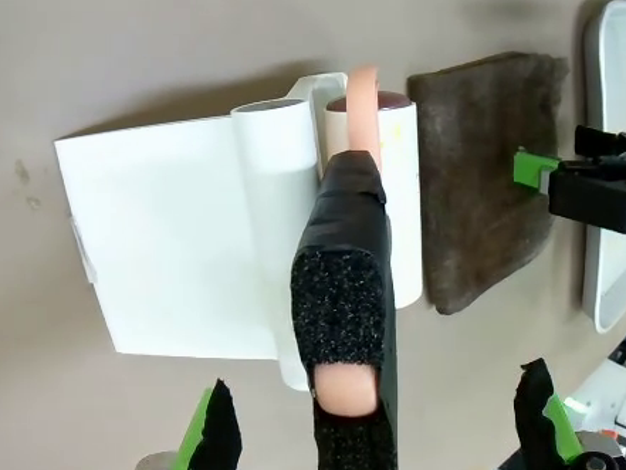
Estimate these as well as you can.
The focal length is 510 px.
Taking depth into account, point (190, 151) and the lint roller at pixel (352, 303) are 3.9 inches apart.
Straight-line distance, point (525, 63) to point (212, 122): 10.5 inches.
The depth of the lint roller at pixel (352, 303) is 4.2 inches.
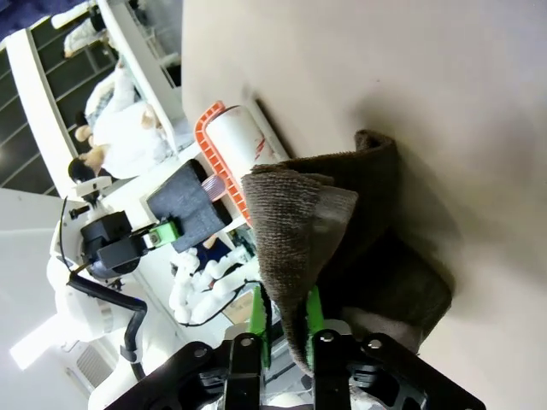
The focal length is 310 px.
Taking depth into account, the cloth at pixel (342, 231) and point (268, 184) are 1.4 inches apart.
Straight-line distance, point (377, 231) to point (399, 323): 1.9 inches.
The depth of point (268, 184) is 4.5 inches.
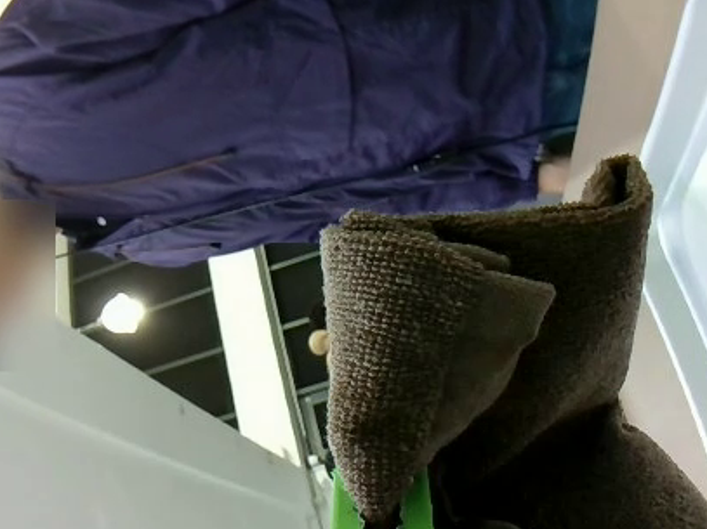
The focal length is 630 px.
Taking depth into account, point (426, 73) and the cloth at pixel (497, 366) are 23.3 inches apart.
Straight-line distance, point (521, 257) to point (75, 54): 24.9 inches.
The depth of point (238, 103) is 25.9 inches.
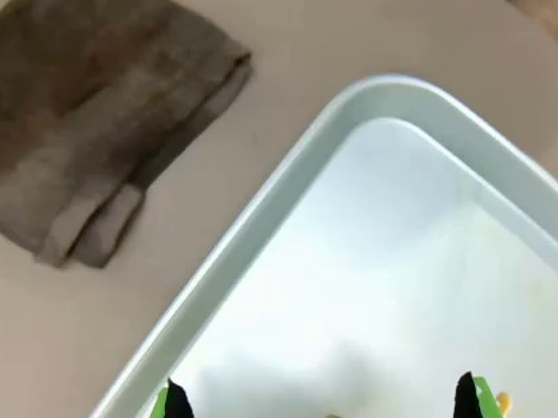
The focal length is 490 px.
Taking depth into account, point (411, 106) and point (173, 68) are 5.3 inches apart.
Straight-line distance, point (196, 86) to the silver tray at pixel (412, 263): 5.9 inches.
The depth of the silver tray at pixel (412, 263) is 9.5 inches.
